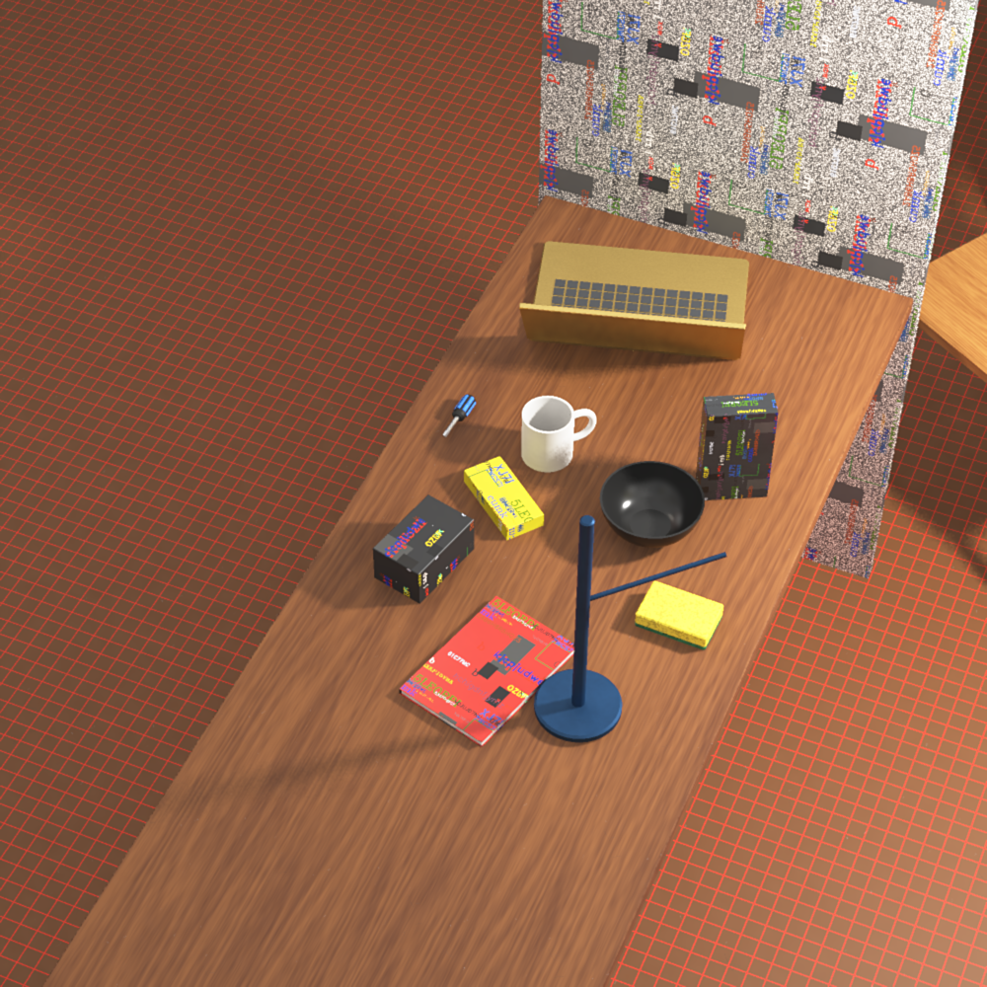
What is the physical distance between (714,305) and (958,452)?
0.901 m

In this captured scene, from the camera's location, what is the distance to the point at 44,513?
4.152 metres

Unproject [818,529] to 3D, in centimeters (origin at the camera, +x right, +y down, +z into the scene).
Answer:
(55.6, 6.2, 402.1)

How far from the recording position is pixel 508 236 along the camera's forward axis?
4.653 meters

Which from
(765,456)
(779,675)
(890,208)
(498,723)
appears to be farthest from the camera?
(779,675)

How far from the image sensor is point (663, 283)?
3.580 metres

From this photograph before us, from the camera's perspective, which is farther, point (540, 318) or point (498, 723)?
point (540, 318)

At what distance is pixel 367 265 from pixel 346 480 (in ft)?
1.870

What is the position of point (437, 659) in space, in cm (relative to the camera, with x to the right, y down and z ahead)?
(-7.3, 21.8, 308.9)

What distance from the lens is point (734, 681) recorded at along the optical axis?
3.080m

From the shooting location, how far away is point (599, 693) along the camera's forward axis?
10.001 ft

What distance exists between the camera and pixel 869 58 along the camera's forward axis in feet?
10.844

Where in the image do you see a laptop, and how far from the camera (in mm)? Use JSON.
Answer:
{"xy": [639, 293], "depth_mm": 3564}

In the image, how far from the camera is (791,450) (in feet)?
11.029

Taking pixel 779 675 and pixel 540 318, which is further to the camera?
pixel 779 675

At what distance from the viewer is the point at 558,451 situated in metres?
3.304

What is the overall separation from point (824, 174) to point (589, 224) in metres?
0.402

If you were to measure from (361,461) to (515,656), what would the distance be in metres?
1.209

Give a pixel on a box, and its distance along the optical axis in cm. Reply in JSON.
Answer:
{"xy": [503, 497], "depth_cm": 326.6}
